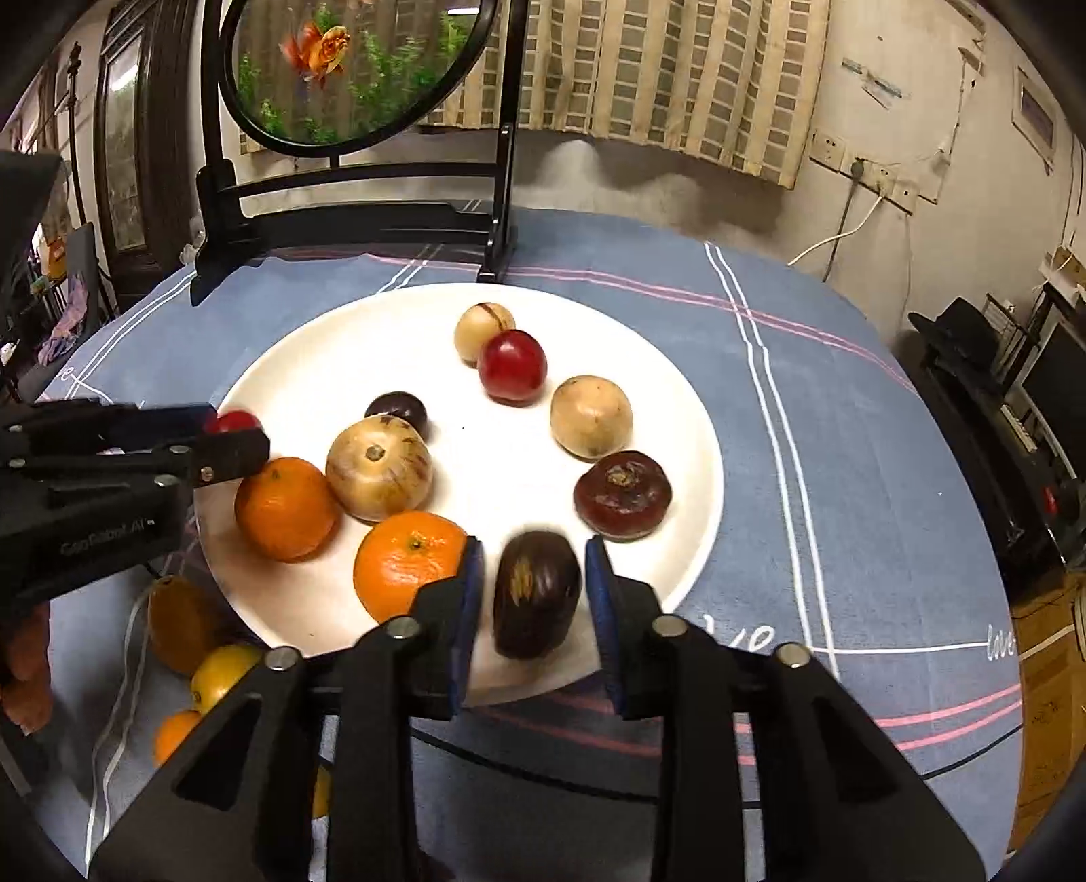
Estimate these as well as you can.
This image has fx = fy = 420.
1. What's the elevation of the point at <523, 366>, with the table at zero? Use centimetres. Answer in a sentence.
It's 2.3 centimetres up.
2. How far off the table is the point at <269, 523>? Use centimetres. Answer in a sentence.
Its height is 3.2 centimetres.
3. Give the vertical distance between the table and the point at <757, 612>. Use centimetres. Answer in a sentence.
It's 0.0 centimetres up.
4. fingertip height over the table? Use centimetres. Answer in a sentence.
I'd estimate 3.8 centimetres.
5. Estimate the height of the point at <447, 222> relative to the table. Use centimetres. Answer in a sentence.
It's 3.3 centimetres up.
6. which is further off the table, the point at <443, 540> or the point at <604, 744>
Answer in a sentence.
The point at <443, 540> is higher.
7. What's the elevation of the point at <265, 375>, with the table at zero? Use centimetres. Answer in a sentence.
Its height is 2.5 centimetres.
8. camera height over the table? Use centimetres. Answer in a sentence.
The camera is at 15.9 centimetres.
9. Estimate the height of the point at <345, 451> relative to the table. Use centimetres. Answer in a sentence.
It's 3.3 centimetres up.
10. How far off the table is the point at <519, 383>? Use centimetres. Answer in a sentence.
Its height is 1.5 centimetres.
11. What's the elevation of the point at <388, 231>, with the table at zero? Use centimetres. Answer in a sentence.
Its height is 2.6 centimetres.
